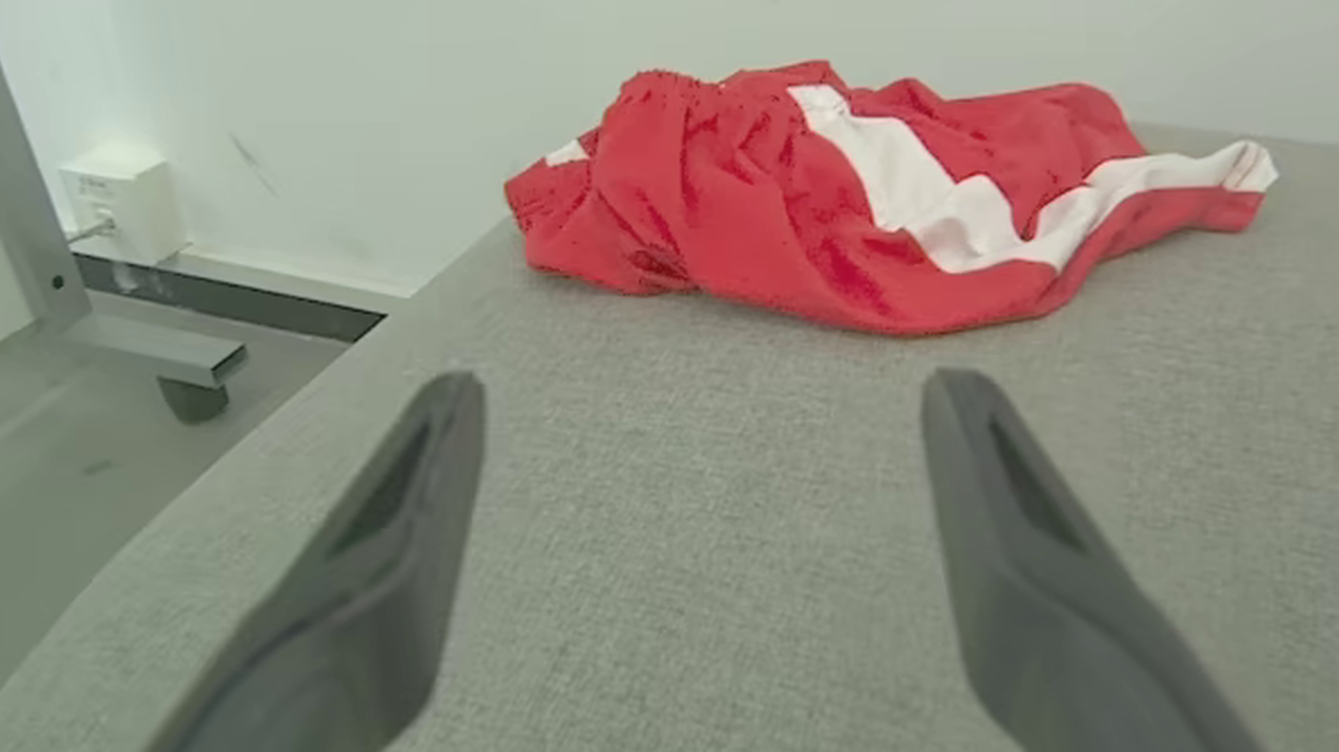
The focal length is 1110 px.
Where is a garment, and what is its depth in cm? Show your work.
Location: (904, 213)
Edges: (523, 170), (1237, 231)
Span in the image = sqrt((1237 - 523)**2 + (231 - 170)**2) = 717 px
Real span ~ 26.2 cm
Depth = focal length * real span / span in the image = 1110 * 26.2 / 717 = 40.6 cm
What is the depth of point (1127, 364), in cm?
32.5
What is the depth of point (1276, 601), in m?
0.253
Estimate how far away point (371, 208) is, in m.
0.917
